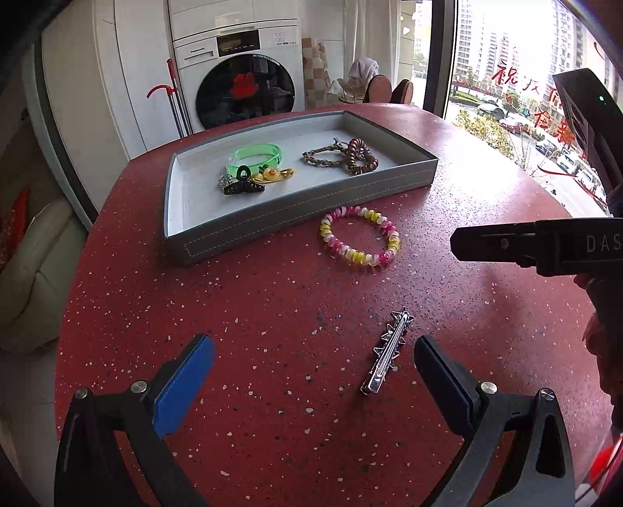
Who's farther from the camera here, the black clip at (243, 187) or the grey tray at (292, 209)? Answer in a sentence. The black clip is further.
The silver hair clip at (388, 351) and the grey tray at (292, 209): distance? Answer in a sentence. They're about 13.2 centimeters apart.
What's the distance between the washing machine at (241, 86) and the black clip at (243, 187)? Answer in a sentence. They're about 102.3 centimeters apart.
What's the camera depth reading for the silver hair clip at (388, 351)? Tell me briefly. About 13.3 centimeters from the camera.
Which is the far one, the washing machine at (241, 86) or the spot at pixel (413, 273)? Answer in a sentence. That would be the washing machine at (241, 86).
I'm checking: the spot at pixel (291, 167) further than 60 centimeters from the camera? no
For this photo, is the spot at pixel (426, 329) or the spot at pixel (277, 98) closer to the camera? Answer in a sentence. Pretty sure it's the spot at pixel (426, 329).
